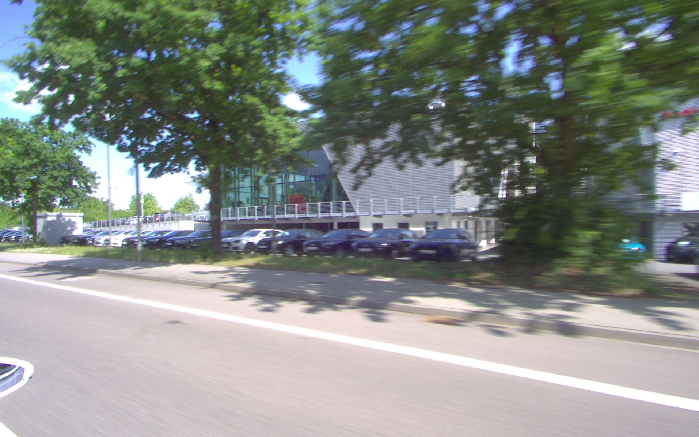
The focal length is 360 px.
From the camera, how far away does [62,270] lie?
44.4ft

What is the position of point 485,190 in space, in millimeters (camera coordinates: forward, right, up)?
(12954, 4905, 970)

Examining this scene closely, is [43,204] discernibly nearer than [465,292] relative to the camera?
No

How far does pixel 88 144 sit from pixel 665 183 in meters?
38.0

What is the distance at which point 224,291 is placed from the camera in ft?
29.6

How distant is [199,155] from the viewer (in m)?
15.8

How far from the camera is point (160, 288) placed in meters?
9.44

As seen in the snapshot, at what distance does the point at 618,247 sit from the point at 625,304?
315 centimetres

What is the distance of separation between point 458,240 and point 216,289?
855cm

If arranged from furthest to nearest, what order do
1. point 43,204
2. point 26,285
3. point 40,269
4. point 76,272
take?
point 43,204
point 40,269
point 76,272
point 26,285

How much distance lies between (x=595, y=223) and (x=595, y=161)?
3879mm

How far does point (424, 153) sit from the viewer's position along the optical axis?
722 cm

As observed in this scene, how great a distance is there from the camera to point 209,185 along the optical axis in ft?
48.6

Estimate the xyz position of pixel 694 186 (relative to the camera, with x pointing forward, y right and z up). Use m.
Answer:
(20.66, 19.88, 1.76)

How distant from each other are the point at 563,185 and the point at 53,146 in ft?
102

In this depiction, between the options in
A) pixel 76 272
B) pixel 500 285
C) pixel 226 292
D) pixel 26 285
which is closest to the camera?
pixel 500 285

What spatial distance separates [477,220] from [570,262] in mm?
28247

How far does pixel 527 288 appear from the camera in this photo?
300 inches

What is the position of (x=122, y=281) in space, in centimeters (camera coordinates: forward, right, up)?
(1071, -679, -182)

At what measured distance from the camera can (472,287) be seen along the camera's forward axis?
8.08 m

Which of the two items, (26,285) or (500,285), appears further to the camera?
(26,285)

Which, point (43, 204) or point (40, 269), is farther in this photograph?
point (43, 204)

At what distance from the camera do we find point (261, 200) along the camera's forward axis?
67.3 m
